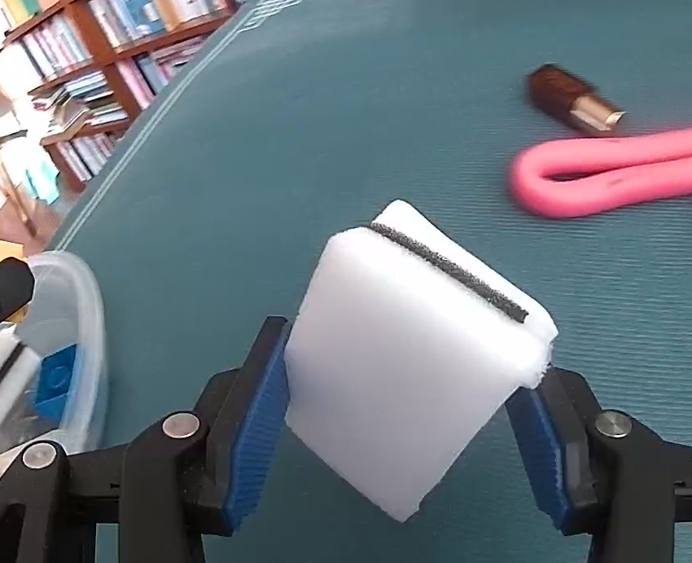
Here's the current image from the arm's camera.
Find the container. Give the pixel, then the depth in m.
<81, 332>, 0.223 m
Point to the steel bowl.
I can't see the steel bowl here.
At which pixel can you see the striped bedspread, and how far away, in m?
I'd need a view that shows the striped bedspread, and this one doesn't.
